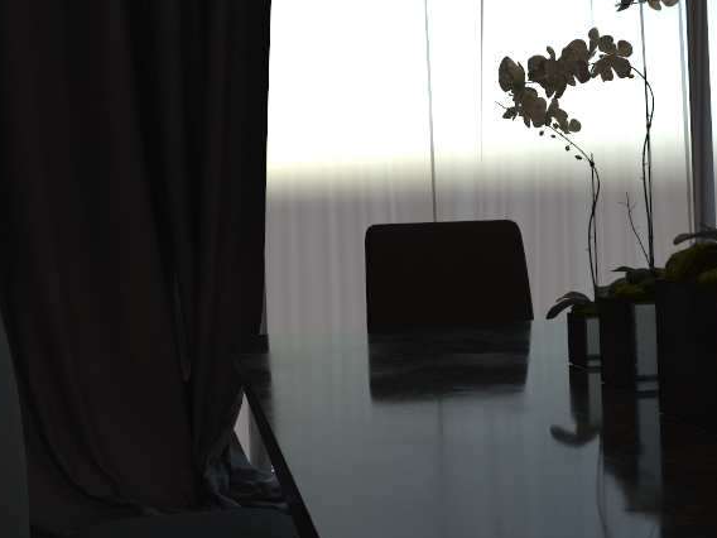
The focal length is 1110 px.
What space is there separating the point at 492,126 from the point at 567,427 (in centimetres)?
318

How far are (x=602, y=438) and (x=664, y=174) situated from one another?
3525mm

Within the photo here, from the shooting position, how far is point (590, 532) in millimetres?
817

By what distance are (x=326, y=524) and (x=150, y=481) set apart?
121 inches

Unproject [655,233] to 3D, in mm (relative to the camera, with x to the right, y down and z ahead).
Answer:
(1189, -145, 4427)

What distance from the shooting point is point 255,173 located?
390 cm

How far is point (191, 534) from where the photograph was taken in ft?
5.94

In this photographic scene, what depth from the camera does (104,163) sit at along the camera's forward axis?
3.73 meters

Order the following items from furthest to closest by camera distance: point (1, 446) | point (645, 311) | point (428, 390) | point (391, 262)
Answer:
point (391, 262) > point (1, 446) > point (428, 390) > point (645, 311)

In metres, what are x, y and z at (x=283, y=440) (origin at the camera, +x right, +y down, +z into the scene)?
(-0.08, 0.18, 1.18)

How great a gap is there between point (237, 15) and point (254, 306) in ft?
3.37

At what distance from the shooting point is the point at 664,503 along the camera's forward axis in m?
0.89

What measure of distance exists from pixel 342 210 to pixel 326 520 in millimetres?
3319

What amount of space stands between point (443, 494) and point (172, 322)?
9.96 ft

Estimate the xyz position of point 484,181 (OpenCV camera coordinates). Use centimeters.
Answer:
(49, -34, 431)

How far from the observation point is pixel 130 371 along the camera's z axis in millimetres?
3817

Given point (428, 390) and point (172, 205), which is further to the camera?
point (172, 205)

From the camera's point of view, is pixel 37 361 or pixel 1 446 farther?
pixel 37 361

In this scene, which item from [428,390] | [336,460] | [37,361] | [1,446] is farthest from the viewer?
[37,361]

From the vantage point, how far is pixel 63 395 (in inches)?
146

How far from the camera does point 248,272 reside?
12.9 ft

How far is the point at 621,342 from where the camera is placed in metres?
1.40

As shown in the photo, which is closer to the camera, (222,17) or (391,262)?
(391,262)
